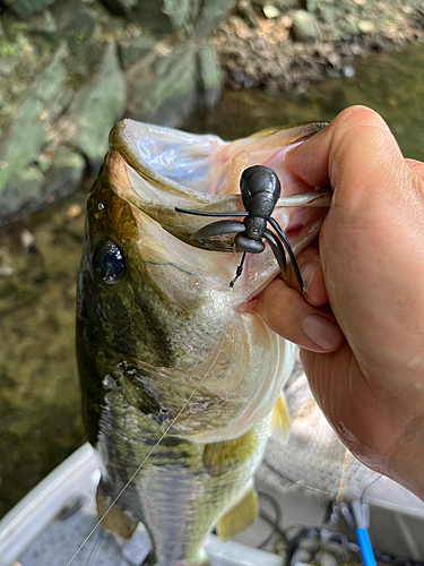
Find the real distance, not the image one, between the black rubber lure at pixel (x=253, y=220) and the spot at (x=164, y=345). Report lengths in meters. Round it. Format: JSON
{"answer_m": 0.08}
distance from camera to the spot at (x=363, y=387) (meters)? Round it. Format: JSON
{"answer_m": 0.23}
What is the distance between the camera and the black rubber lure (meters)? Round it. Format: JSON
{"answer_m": 0.21}
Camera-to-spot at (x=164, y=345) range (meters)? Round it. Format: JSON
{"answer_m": 0.27}
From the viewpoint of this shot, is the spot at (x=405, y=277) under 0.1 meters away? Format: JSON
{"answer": false}
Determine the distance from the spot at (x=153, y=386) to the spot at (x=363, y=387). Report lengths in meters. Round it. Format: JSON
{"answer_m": 0.10}
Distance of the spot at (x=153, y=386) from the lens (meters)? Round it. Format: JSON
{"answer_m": 0.28}
